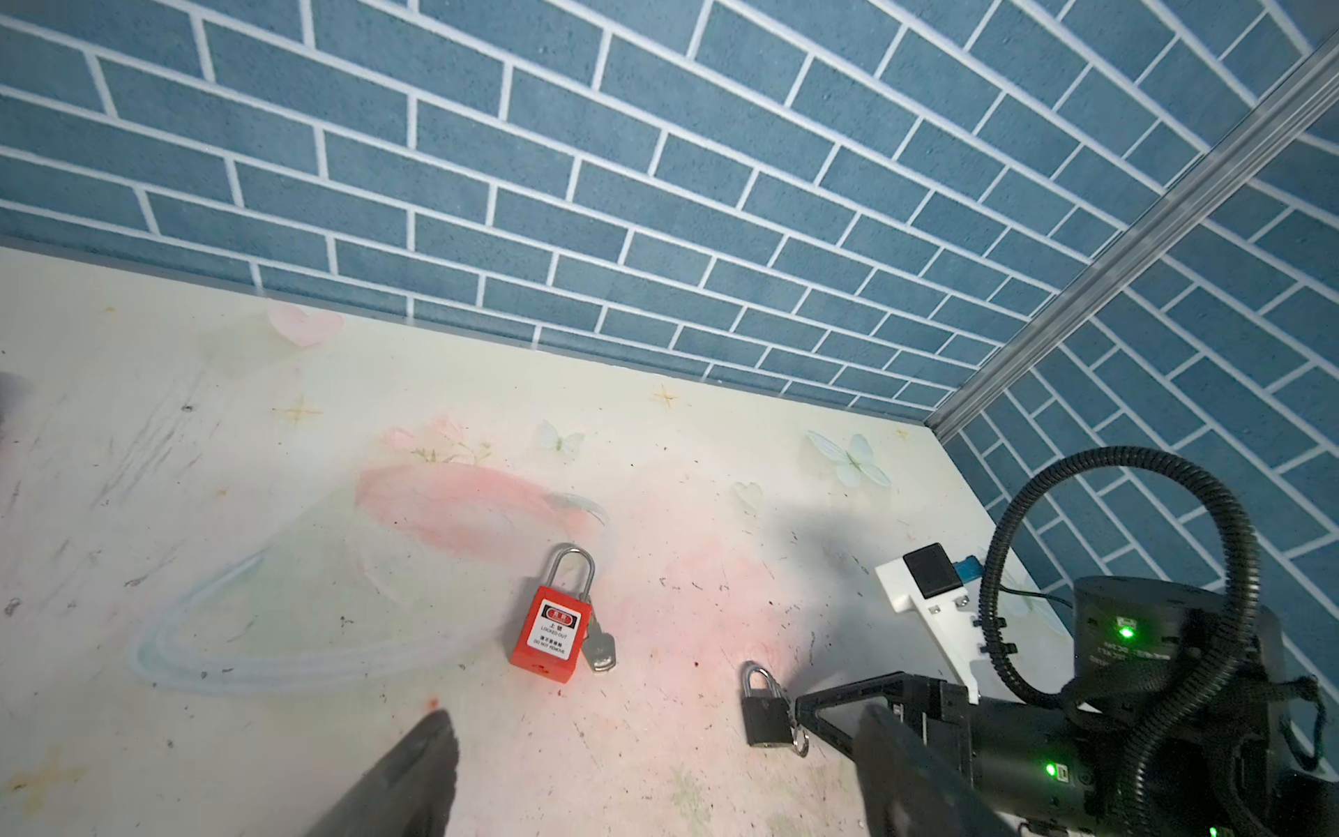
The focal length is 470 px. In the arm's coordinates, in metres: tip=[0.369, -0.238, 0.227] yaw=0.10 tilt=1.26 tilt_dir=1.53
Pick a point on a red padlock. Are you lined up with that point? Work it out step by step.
Red padlock: pixel (546, 637)
Going straight down, the gripper lands: below the image
Offset right in the image ~ 0.015 m
Offset up in the image ~ 0.101 m
Image right, in the arm's axes = (cos(yaw), sin(yaw)) = (cos(0.10), sin(0.10)) = (0.995, 0.100)
Image up, in the arm's axes = (-sin(yaw), cos(yaw)) = (-0.100, 0.995)
Move = offset right * image right + offset up * image up = 0.015 * (0.995, 0.100) + 0.101 * (-0.100, 0.995) = (0.005, 0.102) m
New position = tip + move = (0.369, -0.238) + (0.005, 0.102) = (0.374, -0.136) m
Length of the move = sqrt(0.005**2 + 0.102**2) = 0.102 m
Lined up (within 0.02 m)? 0.102 >= 0.02, so no
